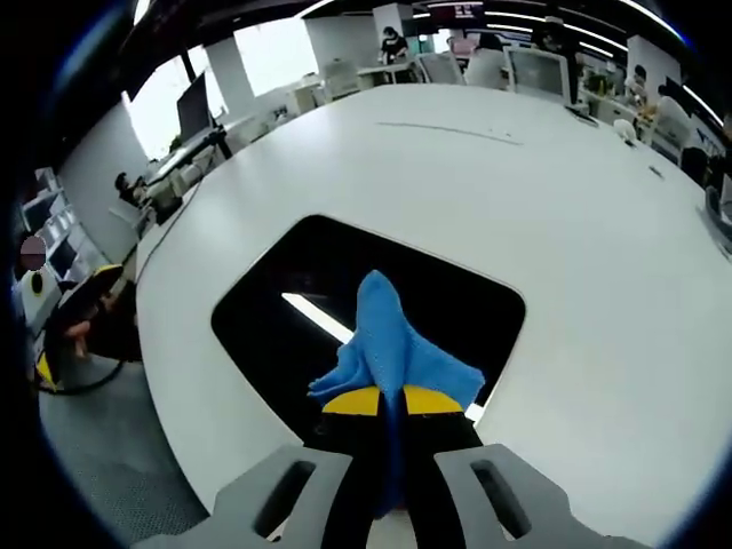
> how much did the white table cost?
i can't tell its price from a photo.
> Tell me the distance from the camera to the blue cleaning cloth at (395, 349). Give it in cm. A rough figure will do.
approximately 11 centimeters
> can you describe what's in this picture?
a gripper is holding a blue cloth over a shiny black panel on a white table, with people and desks in an office behind it.
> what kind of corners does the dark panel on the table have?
rounded corners
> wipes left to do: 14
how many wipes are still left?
14 wipes
> Along the camera's viewing axis, how much farther is the spot at pixel (553, 276) than the spot at pixel (352, 363), in cm? A rough figure will do.
approximately 3 centimeters
